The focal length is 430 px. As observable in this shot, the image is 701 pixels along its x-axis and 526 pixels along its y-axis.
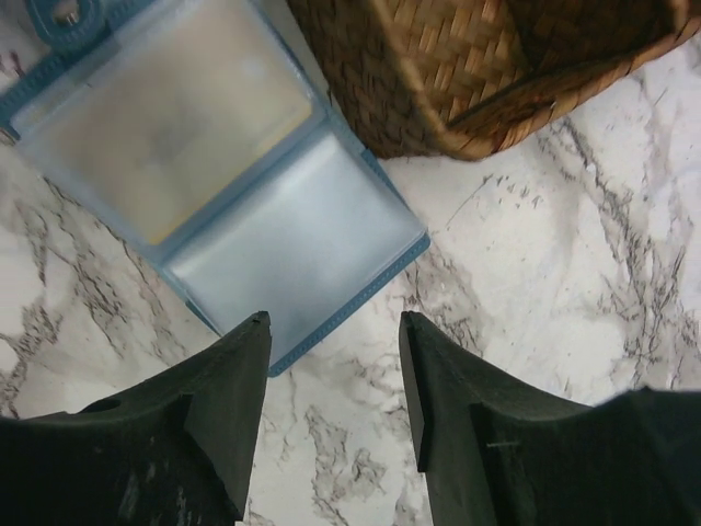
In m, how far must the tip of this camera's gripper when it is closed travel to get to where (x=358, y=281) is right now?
0.034

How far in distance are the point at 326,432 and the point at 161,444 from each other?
17.3 cm

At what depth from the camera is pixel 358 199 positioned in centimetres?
18.0

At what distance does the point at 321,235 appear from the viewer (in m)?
0.179

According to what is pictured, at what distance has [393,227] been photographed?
178mm

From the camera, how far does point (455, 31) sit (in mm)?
194

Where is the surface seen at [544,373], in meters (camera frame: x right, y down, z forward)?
(0.117, 0.065, 0.260)

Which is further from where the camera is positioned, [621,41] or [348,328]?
[348,328]

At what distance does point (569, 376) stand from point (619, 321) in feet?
0.154

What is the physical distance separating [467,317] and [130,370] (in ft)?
0.556

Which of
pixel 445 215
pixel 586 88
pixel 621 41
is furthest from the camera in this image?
pixel 445 215

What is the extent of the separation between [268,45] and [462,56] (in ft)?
0.300

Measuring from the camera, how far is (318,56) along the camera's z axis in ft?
0.572

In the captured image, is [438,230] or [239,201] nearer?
[239,201]

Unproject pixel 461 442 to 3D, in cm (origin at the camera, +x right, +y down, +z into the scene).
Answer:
(1.8, 2.9, 7.1)

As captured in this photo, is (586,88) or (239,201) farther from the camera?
(239,201)

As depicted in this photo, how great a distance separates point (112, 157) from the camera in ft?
0.514

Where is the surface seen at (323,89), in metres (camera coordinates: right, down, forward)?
(-0.013, -0.077, 0.186)

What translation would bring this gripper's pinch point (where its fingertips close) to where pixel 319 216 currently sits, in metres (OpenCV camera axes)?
(-0.009, -0.040, 0.030)

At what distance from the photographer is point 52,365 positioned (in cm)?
18.3

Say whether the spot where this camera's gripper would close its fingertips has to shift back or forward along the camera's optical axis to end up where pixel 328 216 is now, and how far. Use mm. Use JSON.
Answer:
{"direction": "forward", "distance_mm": 30}

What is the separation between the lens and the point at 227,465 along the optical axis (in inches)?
3.86

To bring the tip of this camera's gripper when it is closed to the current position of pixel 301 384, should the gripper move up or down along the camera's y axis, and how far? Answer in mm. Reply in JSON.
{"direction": "down", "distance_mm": 40}

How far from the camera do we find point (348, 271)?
17.9 centimetres

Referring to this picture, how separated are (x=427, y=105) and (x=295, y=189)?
0.075 meters

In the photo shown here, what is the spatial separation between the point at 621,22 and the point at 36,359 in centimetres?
26.8

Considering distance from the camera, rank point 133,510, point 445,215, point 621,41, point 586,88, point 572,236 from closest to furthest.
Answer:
point 133,510
point 586,88
point 621,41
point 445,215
point 572,236
